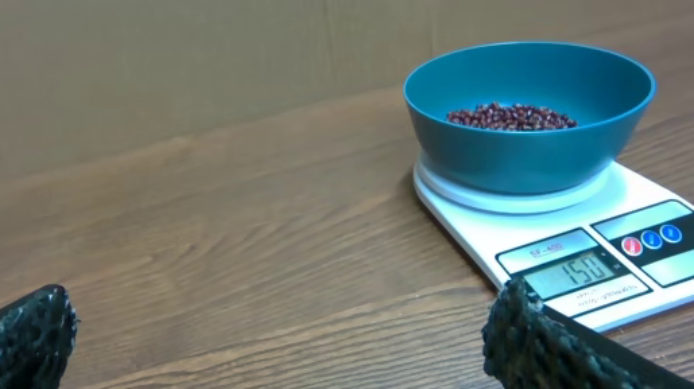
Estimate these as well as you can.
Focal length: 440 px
How far forward until the jaws are level with the teal bowl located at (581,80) in centimetres? Roughly is fine.
28
Is the target, the display, left or right of where the fingers are?
right
Looking at this frame, should the TCP go left to align with the white scale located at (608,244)? Yes or no?
No.
